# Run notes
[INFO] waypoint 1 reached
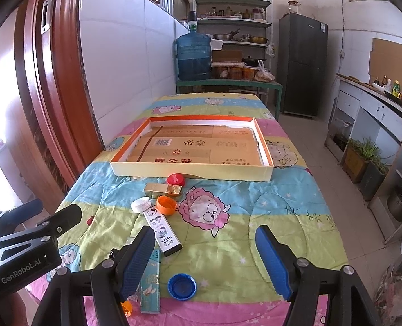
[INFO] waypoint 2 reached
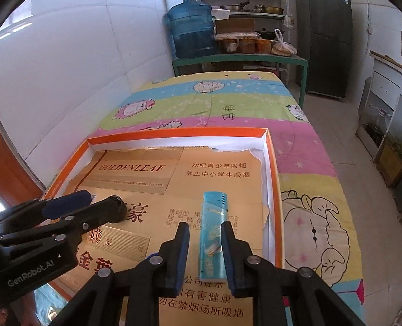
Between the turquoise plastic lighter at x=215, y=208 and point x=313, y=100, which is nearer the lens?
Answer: the turquoise plastic lighter at x=215, y=208
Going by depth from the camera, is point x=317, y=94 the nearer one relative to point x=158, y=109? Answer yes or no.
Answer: no
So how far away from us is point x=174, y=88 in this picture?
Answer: 47.6cm
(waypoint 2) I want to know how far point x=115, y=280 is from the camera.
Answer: 5.9cm
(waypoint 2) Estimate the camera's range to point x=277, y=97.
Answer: 35.1cm
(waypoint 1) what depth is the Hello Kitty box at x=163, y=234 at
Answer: 20.2cm
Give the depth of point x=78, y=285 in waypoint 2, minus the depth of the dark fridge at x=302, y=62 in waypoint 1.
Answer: -153.7cm
